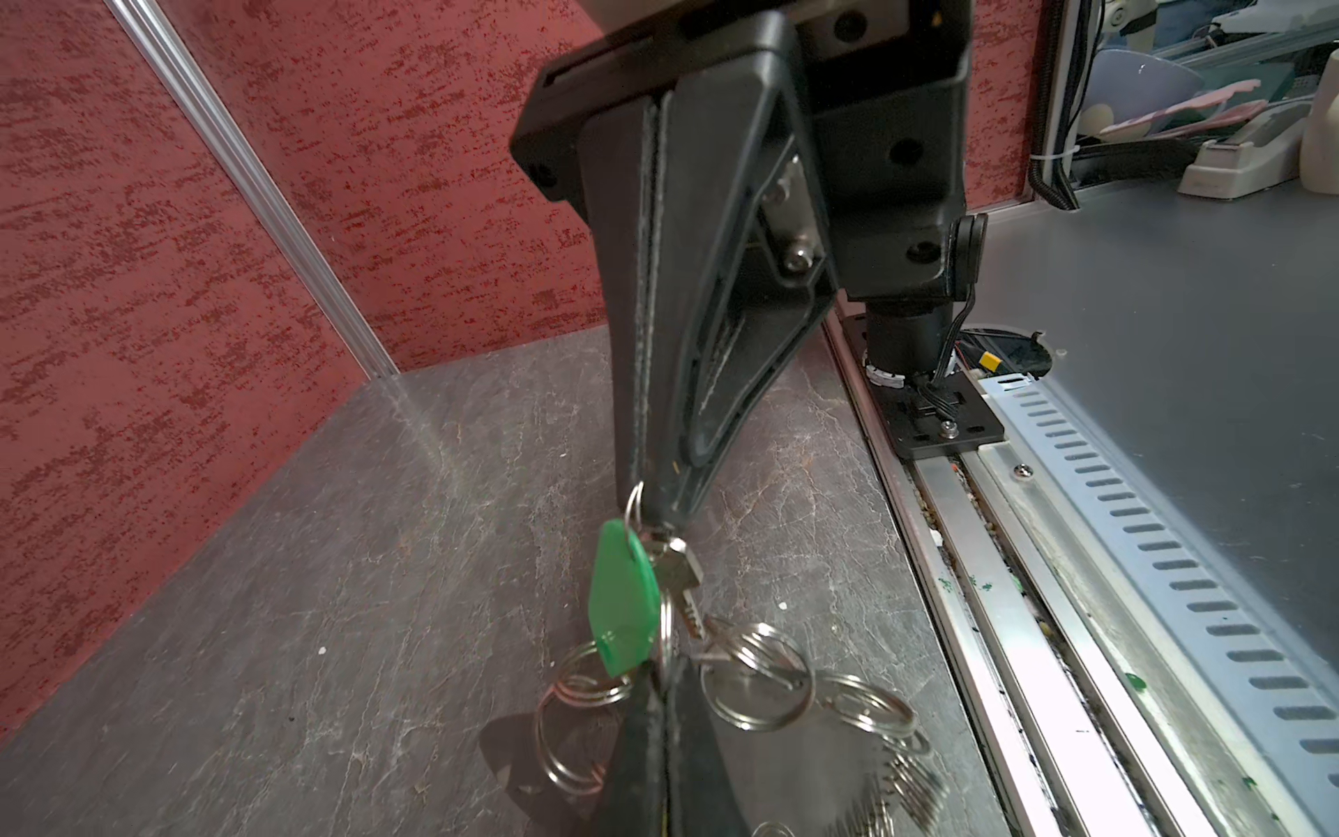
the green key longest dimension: 0.03 meters
